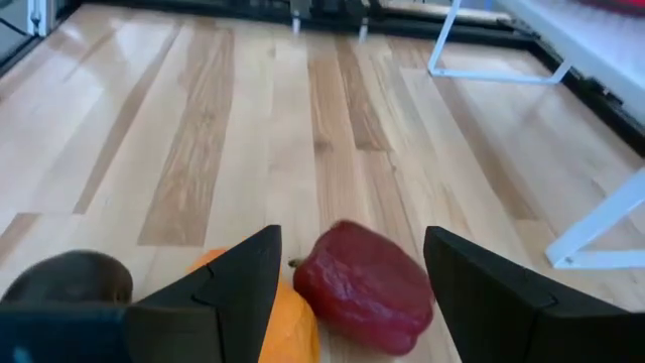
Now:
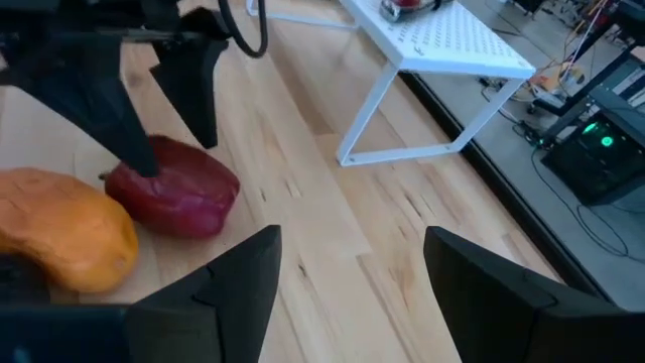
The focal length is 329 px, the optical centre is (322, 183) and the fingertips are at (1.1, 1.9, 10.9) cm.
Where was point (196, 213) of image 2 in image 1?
[387, 328]
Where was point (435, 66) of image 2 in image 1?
out of view
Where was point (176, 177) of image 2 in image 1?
[369, 283]
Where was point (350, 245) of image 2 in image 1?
out of view
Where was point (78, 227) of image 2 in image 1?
[272, 336]
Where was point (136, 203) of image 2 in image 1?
[324, 304]
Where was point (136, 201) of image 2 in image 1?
[325, 302]
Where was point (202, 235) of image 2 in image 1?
[388, 353]
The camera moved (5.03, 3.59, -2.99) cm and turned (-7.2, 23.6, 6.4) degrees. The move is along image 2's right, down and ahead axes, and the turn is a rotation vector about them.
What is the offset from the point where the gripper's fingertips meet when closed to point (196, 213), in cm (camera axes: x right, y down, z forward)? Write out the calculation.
Same point in image 1: (387, 328)
Lens distortion: small
Corrected for the turn = (387, 328) rotated by (7.2, -23.6, -6.4) degrees = (263, 280)
Parallax in x = 263 - 196 = 67 px
Pixels from centre = 263 - 322 = -59 px
Depth = (focal length × move right - pixels from centre × move ahead) / parallax = (329 × 5.03 - (-59) × (-2.99)) / 67 = (1654.87 - 176.41) / 67 = 1478.46 / 67 = 22.1 cm
Right of the camera = (x - centre x) × depth / focal length = (196 - 322) × 22.1 / 329 = -8.5 cm
Down from the camera = (y - centre y) × depth / focal length = (213 - 183) × 22.1 / 329 = 2.0 cm
From the fingertips = (right, down, depth) - fingertips = (-8.5, 2.0, 22.1) - (1.1, 1.9, 10.9) = (-9.6, 0.1, 11.2) cm
Between the fingers? no
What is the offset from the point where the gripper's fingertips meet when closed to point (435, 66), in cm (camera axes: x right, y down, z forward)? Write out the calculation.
Same point in image 1: out of view, so can't triangulate
Depth by eye ≈ 28.0 cm
Right of the camera = (x - centre x) × depth / focal length = (435 - 322) × 28.0 / 329 = 9.6 cm
Down from the camera = (y - centre y) × depth / focal length = (66 - 183) × 28.0 / 329 = -10.0 cm
From the fingertips = (right, down, depth) - fingertips = (9.6, -10.0, 28.0) - (1.1, 1.9, 10.9) = (8.5, -11.9, 17.1) cm
Between the fingers? no
